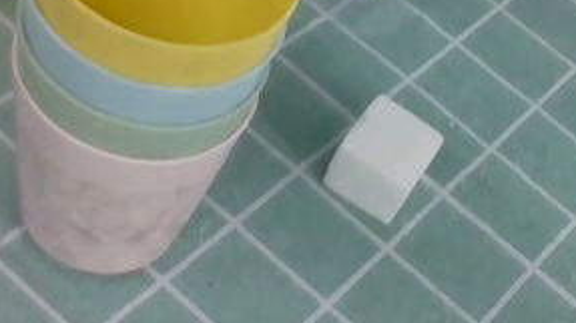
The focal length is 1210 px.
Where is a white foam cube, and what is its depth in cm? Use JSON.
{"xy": [392, 147], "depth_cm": 48.9}
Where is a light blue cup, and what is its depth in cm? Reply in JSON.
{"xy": [119, 97], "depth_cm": 35.3}
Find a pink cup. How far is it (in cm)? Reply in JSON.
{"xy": [105, 213], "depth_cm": 41.1}
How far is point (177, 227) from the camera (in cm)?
45.1
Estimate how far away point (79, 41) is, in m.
0.337
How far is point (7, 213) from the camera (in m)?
0.457
